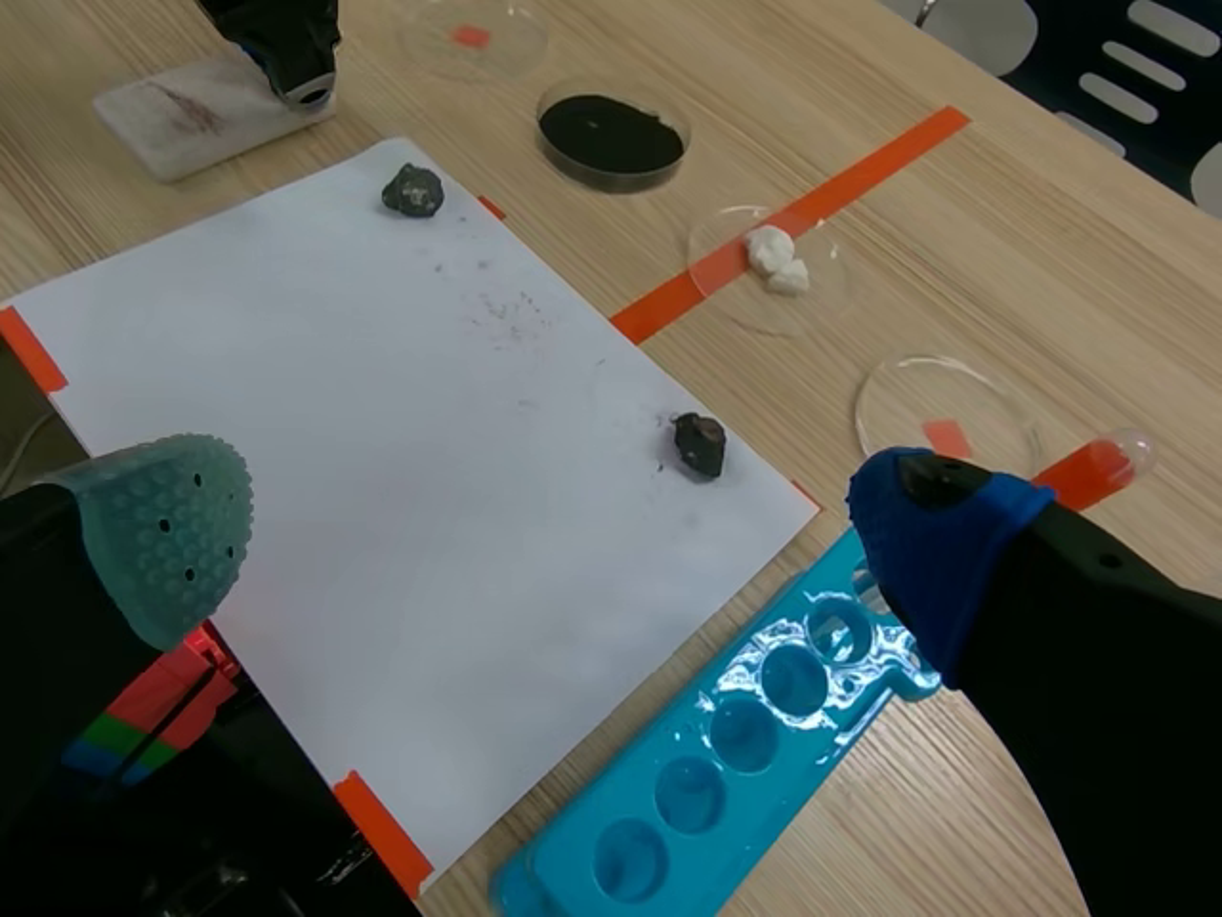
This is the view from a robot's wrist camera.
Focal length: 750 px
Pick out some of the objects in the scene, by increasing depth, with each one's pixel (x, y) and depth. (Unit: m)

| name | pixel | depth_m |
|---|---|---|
| blue test tube rack | [673, 826] | 0.239 |
| white paper sheet | [478, 528] | 0.297 |
| dark rock | [699, 442] | 0.315 |
| dark rock | [417, 190] | 0.364 |
| white chalk chunk | [793, 279] | 0.383 |
| white chalk chunk | [770, 249] | 0.386 |
| petri dish with black powder | [604, 134] | 0.428 |
| black chair | [1186, 127] | 0.975 |

